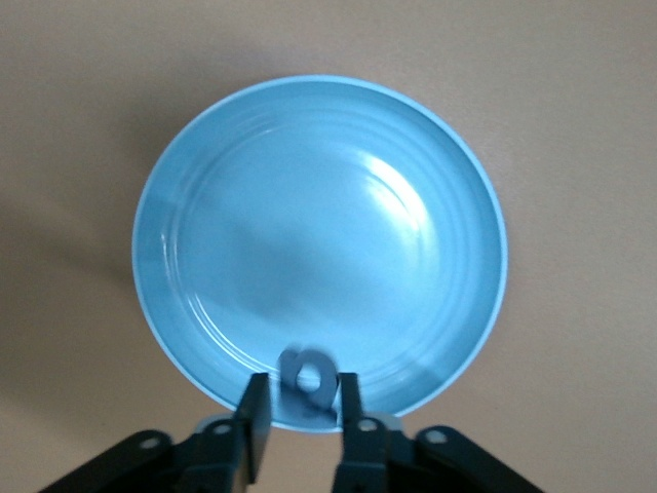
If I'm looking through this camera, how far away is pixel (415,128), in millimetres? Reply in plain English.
Seen from the camera, pixel (415,128) lies at a depth of 195 mm.
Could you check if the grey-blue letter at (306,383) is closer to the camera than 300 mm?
yes
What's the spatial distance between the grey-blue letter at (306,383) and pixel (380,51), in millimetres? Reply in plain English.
distance from the grey-blue letter at (306,383) to pixel (380,51) is roughly 163 mm
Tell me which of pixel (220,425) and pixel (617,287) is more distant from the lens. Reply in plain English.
Given pixel (220,425) and pixel (617,287), the farther one from the lens is pixel (617,287).
